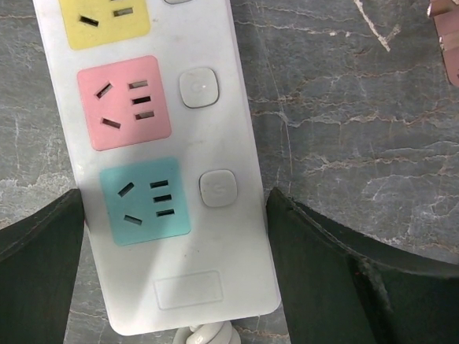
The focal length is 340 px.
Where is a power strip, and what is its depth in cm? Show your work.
Position in the image: (136, 21)
Endpoints: (70, 153), (250, 121)
Size in pixels = √((250 − 70)² + (153 − 121)²) = 183 px
Real size ≈ 7.5 cm
Depth = focal length × real size / size in pixels = 340 × 7.5 / 183 = 13.9 cm
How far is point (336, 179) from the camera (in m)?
0.17
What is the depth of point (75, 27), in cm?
13.4
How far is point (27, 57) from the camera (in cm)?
16.8
